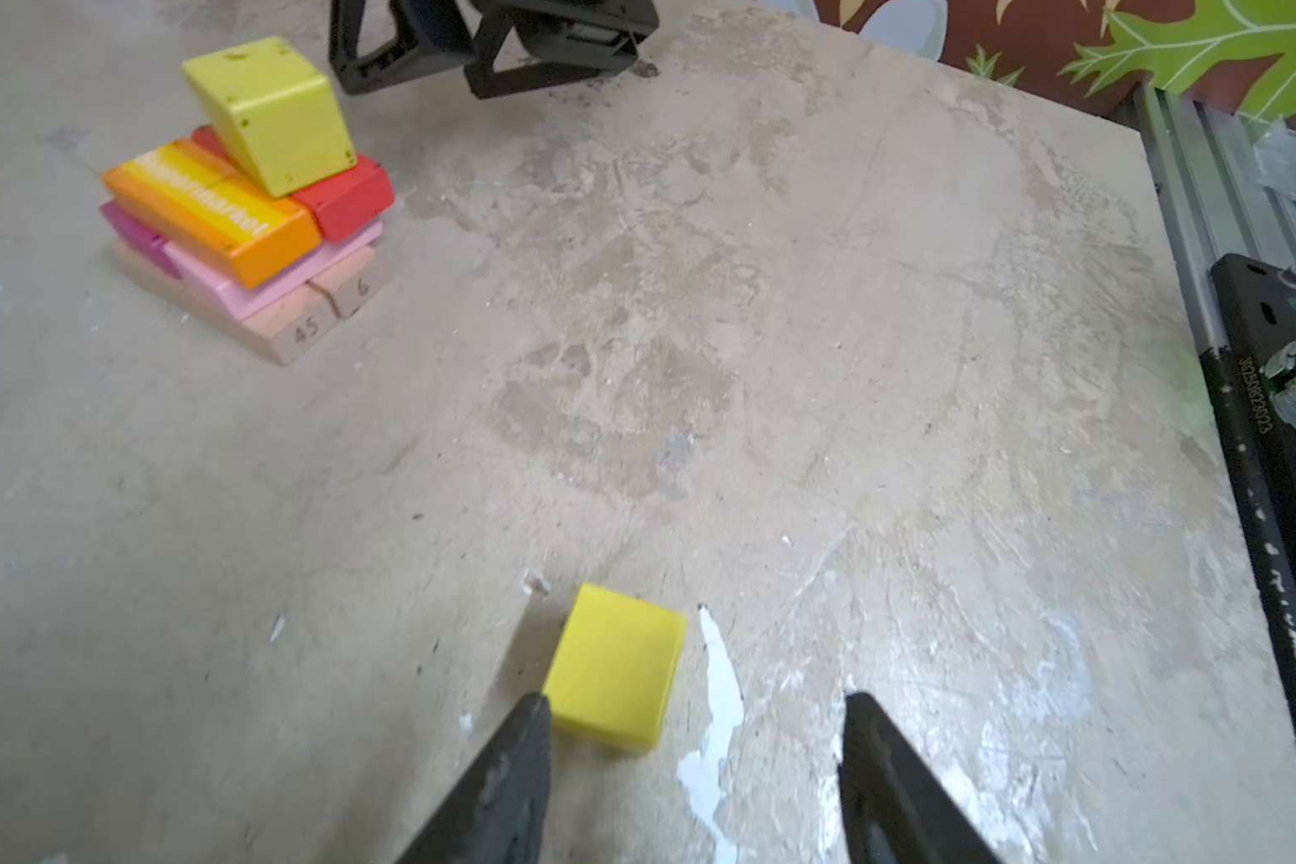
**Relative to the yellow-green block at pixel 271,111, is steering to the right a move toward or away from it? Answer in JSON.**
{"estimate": "away from"}

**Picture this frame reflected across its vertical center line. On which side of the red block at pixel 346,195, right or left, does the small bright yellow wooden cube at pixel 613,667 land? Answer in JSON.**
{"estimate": "left"}

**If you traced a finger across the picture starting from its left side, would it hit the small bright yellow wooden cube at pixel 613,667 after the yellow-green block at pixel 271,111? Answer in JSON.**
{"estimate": "yes"}

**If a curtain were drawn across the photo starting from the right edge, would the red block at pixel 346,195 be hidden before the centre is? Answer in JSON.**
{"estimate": "no"}

